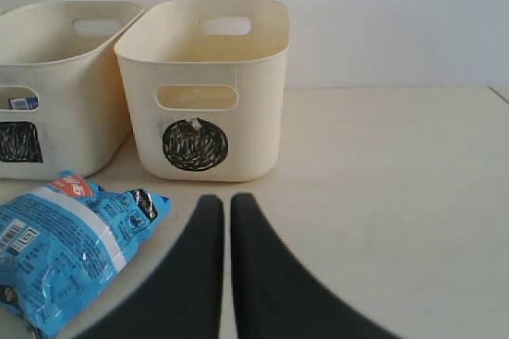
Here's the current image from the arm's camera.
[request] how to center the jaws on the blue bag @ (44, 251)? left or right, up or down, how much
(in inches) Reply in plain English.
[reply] Approximately 5.1 in to the left and 5.7 in down.
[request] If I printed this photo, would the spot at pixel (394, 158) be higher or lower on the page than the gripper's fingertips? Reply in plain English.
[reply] The spot at pixel (394, 158) is higher in the photo.
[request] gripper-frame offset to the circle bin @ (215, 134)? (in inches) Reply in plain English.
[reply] In the end effector's own frame, reaching the circle bin @ (215, 134) takes a move of 0.4 in to the left, 4.5 in down and 12.3 in forward.
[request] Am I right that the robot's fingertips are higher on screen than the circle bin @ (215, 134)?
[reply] No.
